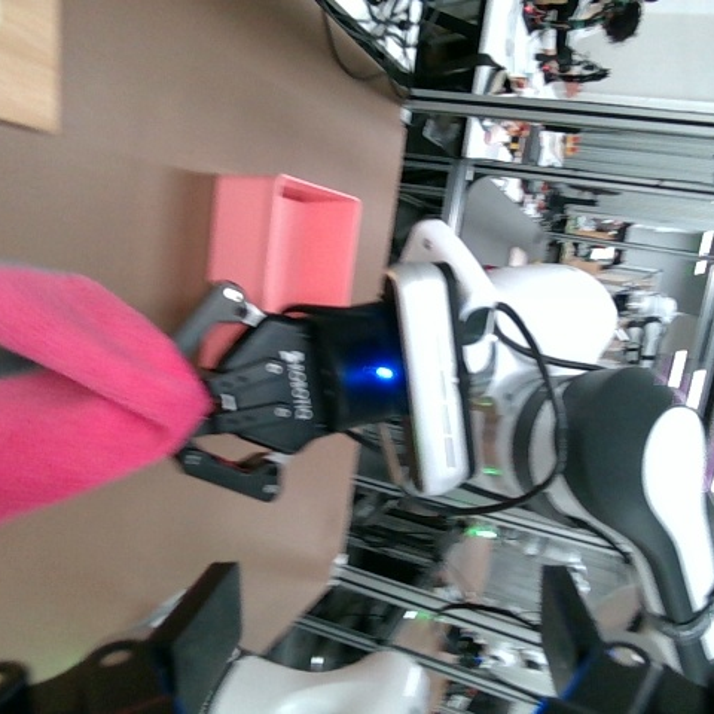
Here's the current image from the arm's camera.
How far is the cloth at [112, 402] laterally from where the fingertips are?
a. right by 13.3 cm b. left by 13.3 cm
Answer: b. left by 13.3 cm
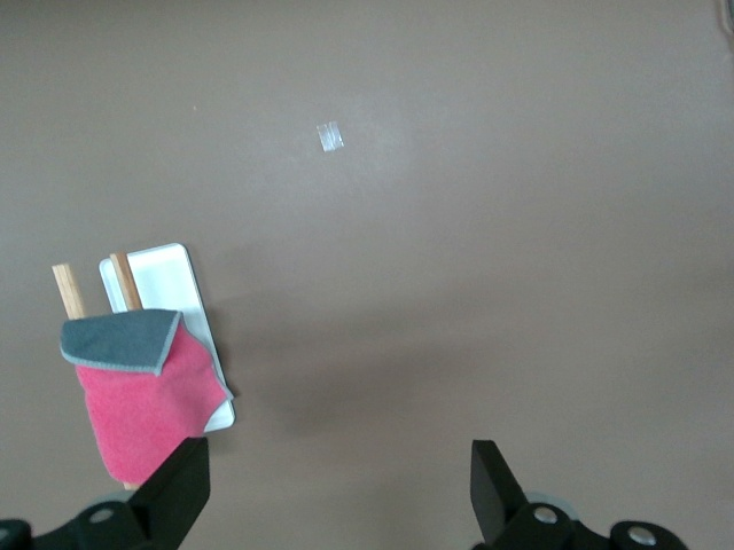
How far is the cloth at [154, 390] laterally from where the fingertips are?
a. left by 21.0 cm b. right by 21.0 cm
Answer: a. left by 21.0 cm
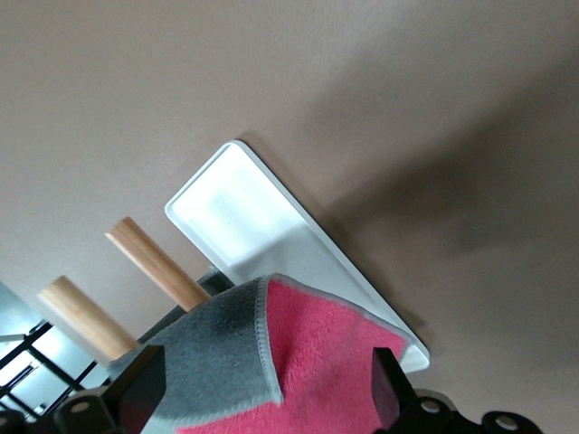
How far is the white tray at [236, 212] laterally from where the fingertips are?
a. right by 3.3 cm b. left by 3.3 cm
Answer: b. left by 3.3 cm
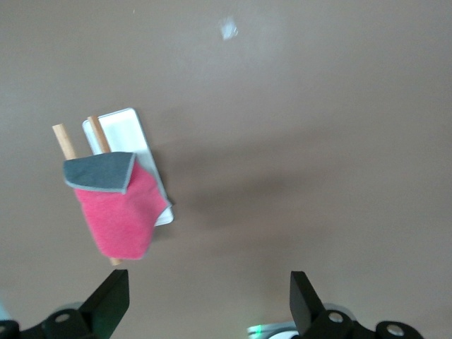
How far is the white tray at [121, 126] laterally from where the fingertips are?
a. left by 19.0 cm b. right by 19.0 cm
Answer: a. left by 19.0 cm
